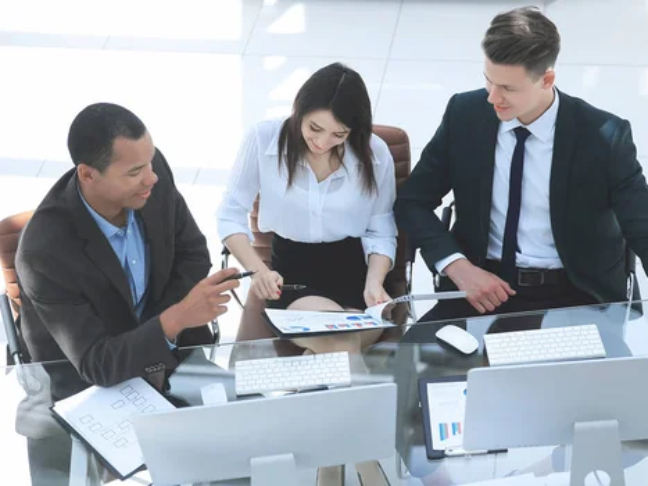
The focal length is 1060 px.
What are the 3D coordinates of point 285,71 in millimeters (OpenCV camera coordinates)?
(-195, -860, 5321)

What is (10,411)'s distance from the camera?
8.42 feet

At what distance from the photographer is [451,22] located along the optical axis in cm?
566

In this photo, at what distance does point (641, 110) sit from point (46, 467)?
11.4ft

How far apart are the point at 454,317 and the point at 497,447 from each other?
3.16 ft

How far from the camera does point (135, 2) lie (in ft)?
19.5

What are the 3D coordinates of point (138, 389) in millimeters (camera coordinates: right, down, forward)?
(-452, 356, 2578)

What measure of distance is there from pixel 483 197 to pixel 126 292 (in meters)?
1.06

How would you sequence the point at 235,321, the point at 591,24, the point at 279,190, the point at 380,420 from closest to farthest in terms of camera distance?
the point at 380,420 → the point at 279,190 → the point at 235,321 → the point at 591,24

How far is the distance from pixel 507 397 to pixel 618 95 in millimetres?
3225

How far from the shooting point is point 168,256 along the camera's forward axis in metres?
2.98

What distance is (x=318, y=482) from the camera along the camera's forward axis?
2592 millimetres

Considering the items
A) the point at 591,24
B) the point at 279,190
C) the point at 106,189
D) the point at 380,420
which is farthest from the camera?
the point at 591,24

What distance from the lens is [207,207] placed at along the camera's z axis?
453 centimetres

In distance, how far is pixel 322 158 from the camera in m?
3.15

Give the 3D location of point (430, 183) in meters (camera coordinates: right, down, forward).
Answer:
(0.32, -0.18, 3.22)

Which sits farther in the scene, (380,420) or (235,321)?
(235,321)

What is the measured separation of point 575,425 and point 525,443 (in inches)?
4.5

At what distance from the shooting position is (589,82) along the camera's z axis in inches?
203

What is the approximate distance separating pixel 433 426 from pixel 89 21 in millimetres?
4026

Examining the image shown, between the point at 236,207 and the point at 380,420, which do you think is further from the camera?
the point at 236,207

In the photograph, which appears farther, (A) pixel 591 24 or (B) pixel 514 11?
(A) pixel 591 24

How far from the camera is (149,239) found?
2.90 metres
